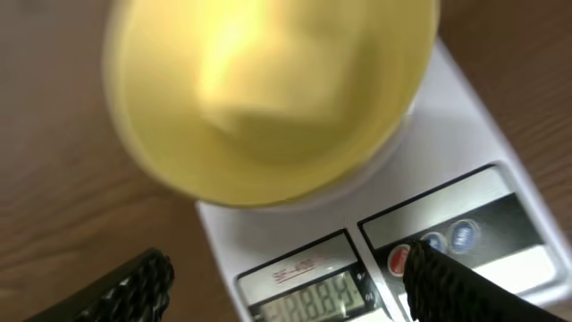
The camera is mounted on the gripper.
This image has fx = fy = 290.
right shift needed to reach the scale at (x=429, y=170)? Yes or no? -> Yes
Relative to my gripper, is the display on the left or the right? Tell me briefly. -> Easy: right.
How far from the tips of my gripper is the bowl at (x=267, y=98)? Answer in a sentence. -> That's about 0.082 meters.
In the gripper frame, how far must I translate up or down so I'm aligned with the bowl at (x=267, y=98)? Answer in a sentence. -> Go 0.036 meters up.
